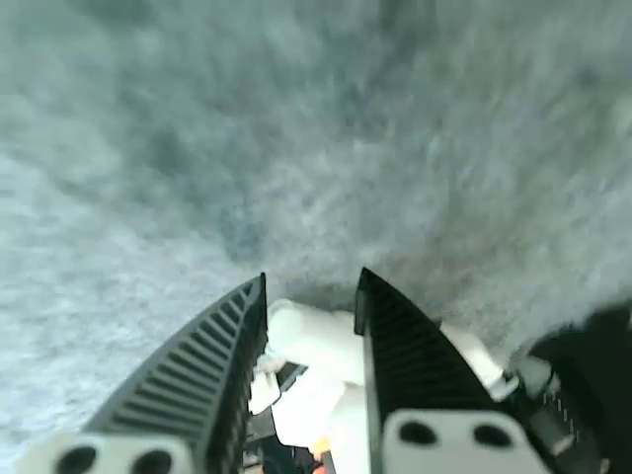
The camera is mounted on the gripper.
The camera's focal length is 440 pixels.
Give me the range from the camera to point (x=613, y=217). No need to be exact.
15 centimeters
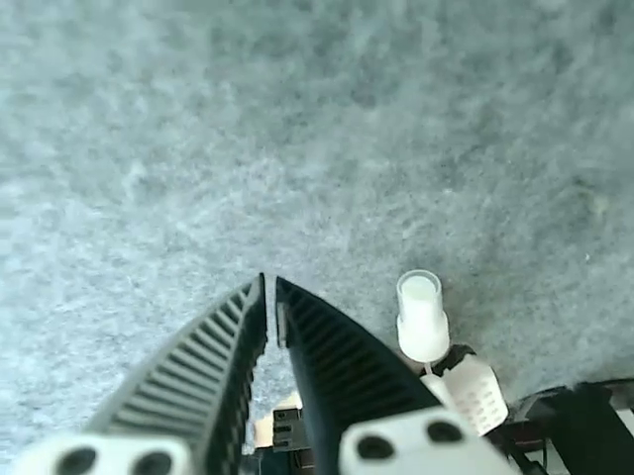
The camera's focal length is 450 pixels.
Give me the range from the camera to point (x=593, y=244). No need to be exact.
19 centimeters
